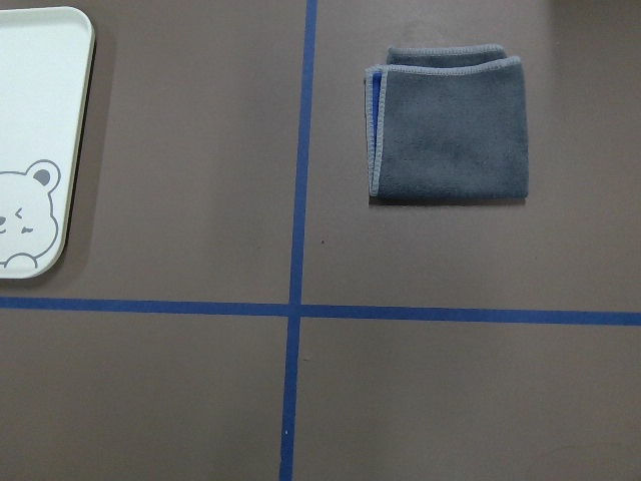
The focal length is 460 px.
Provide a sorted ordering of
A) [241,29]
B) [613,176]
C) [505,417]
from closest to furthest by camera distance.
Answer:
1. [505,417]
2. [613,176]
3. [241,29]

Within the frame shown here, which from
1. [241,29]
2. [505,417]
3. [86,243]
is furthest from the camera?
[241,29]

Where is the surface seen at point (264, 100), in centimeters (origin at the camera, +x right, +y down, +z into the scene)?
(-5.1, -12.5, 41.7)

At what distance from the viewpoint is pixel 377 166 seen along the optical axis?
37.5 centimetres

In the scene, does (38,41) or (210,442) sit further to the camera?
(38,41)

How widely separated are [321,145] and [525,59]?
0.626 feet

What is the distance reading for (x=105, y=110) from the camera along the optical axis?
432mm

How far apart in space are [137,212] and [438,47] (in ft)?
0.99

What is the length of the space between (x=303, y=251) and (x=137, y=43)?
26.3cm

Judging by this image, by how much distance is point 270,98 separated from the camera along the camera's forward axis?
1.367 feet

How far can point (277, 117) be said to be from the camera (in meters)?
0.41

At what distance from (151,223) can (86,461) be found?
0.20 meters

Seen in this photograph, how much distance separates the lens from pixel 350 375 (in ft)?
1.18

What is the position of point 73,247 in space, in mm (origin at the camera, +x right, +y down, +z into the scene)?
(-218, 7, 407)

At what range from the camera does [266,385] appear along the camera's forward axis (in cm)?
36.5

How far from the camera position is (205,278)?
0.39 metres

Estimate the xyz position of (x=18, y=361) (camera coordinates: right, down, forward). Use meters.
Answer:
(-0.257, 0.104, 0.391)

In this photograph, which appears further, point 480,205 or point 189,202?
point 189,202

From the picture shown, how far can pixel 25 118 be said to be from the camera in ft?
1.44

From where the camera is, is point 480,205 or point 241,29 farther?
point 241,29

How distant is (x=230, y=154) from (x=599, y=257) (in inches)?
12.31

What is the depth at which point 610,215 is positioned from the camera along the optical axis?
14.34 inches

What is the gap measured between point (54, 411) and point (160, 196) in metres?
0.20
